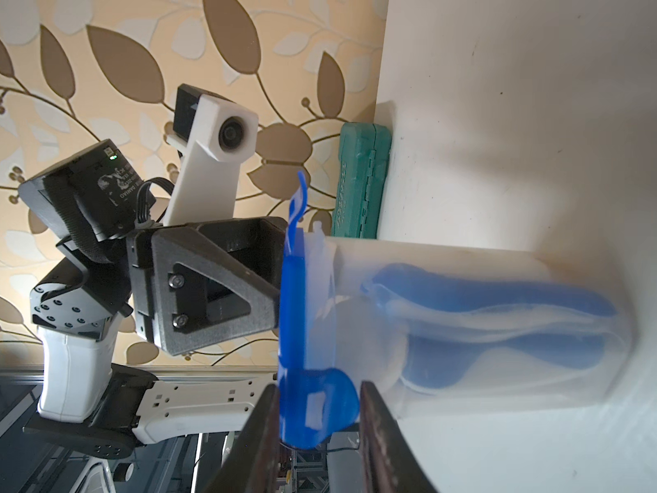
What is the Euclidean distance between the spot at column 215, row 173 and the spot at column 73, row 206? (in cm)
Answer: 13.1
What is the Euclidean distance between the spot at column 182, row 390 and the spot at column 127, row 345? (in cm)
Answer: 43.9
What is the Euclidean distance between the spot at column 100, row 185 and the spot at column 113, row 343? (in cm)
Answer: 16.4
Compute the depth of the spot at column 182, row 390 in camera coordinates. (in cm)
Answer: 40.1
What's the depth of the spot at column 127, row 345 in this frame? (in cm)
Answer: 70.3
